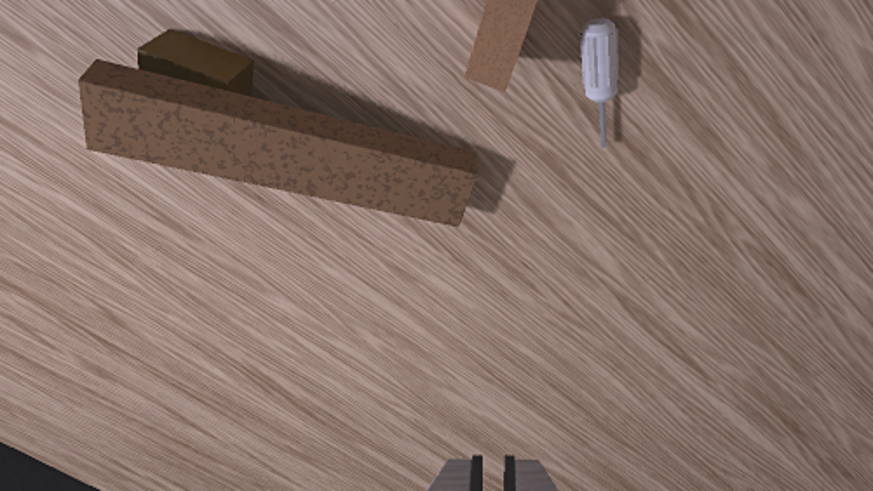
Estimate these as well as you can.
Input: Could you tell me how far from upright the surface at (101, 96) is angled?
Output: 76°
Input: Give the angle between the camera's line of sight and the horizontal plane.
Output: 51°
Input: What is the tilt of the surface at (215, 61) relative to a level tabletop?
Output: 90°
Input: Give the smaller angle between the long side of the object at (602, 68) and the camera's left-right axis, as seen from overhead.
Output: 78°
